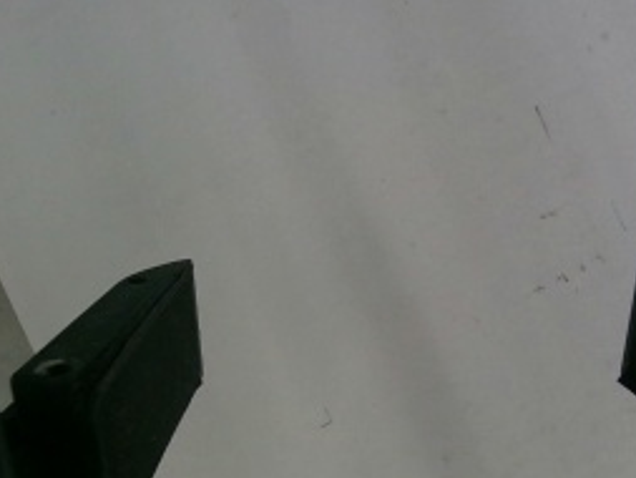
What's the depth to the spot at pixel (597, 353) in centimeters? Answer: 22.1
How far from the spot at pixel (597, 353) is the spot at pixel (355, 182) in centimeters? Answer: 12.5
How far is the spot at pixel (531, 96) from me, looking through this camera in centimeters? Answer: 22.6
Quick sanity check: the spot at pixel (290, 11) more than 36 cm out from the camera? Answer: no
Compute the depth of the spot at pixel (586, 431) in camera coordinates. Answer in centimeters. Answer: 22.0
